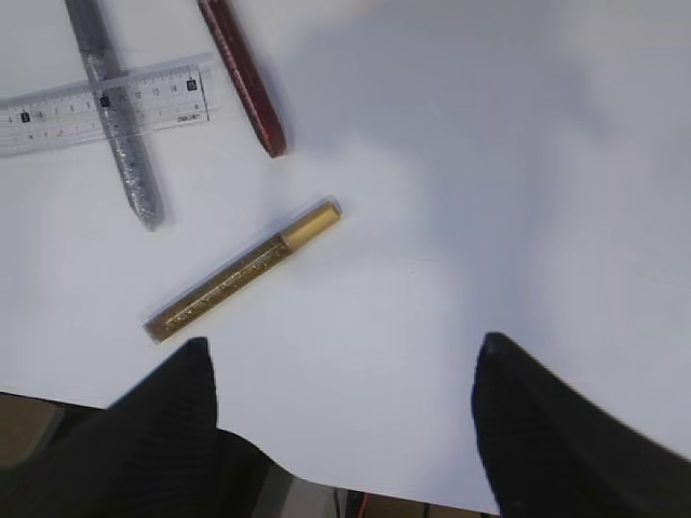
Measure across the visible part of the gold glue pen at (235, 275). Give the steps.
Real size ≈ 12.7 cm
Edges: (150, 334), (336, 208)
Apparent size = √((336 − 150)² + (334 − 208)²) = 225 px
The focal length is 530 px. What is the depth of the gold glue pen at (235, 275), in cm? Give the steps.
Depth = focal length × real size ÷ apparent size = 530 × 12.7 ÷ 225 = 29.9 cm
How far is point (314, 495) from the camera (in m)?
0.324
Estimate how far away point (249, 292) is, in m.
0.303
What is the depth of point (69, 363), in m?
0.319
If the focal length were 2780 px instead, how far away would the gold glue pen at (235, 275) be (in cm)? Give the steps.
Depth = focal length × real size ÷ apparent size = 2780 × 12.7 ÷ 225 = 156.9 cm
